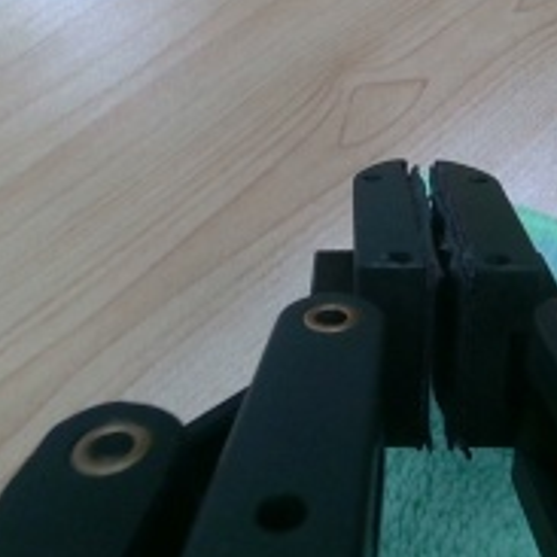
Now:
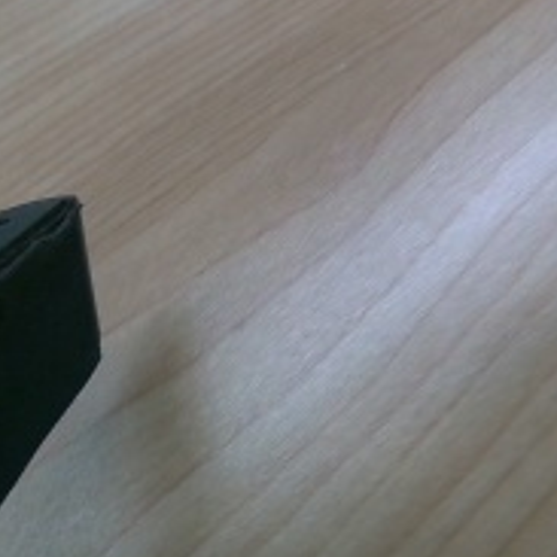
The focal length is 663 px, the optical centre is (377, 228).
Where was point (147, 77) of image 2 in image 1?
out of view
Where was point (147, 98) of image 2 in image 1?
out of view
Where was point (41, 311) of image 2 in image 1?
on the gripper
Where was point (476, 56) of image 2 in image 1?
out of view
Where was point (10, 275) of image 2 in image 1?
on the gripper
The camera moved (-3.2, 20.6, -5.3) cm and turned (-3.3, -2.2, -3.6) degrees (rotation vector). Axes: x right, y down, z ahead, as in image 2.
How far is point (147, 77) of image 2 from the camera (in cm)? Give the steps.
Same point in image 1: out of view, so can't triangulate
Depth ≈ 13.1 cm
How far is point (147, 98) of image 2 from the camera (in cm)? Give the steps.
Same point in image 1: out of view, so can't triangulate
Depth ≈ 12.9 cm
